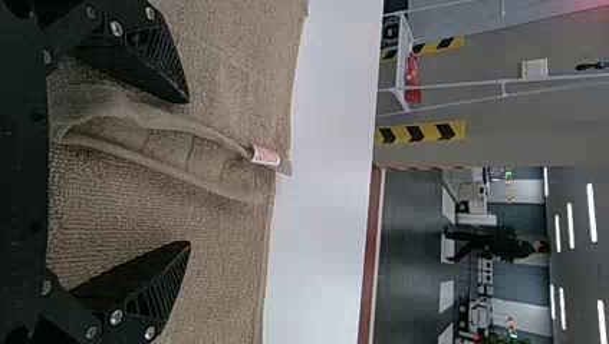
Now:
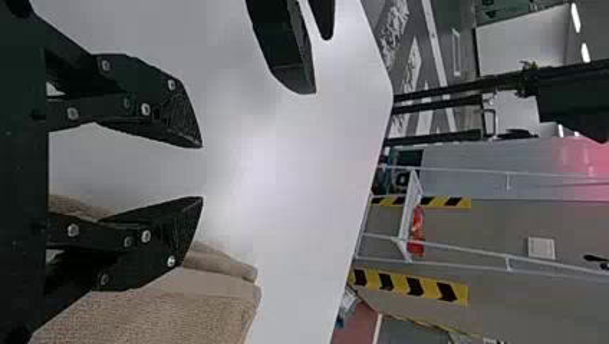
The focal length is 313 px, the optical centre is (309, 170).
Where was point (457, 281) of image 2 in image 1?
[454, 119]
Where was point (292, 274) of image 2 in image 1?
[335, 64]
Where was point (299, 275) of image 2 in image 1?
[341, 68]
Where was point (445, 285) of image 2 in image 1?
[444, 125]
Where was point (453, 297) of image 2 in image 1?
[451, 134]
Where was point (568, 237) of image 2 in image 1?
[562, 52]
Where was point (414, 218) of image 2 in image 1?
[408, 67]
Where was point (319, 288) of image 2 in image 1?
[358, 85]
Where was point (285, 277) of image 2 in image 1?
[330, 66]
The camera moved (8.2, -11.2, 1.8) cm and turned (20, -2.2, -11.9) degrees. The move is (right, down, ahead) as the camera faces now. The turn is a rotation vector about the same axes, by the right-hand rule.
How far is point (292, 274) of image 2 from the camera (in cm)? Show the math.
Match in image 1: (335, 64)
Lens distortion: small
Without the rotation = (335, 64) rotated by (-20, 2.2, 11.9) degrees = (355, 185)
Parallax in y = 185 - 274 = -89 px
Pixels from centre = 185 - 170 = 15 px
Depth = (focal length · move down - pixels from centre · move ahead) / parallax = (313 · (-11.2) - 15 · 1.8) / (-89) = (-3505.6 - 27) / (-89) = -3532.6 / (-89) = 39.7 cm
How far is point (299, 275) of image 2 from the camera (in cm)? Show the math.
Match in image 1: (341, 68)
Lens distortion: small
Without the rotation = (341, 68) rotated by (-20, 2.2, 11.9) degrees = (360, 189)
Parallax in y = 189 - 275 = -86 px
Pixels from centre = 189 - 170 = 19 px
Depth = (focal length · move down - pixels from centre · move ahead) / parallax = (313 · (-11.2) - 19 · 1.8) / (-86) = (-3505.6 - 34.2) / (-86) = -3539.8 / (-86) = 41.2 cm
